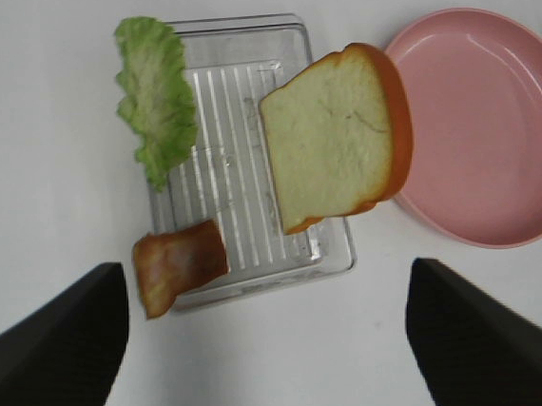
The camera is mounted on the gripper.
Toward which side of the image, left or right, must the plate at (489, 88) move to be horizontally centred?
Left.

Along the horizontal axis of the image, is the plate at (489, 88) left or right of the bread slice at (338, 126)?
Right.

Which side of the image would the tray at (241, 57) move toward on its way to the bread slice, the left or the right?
Right.

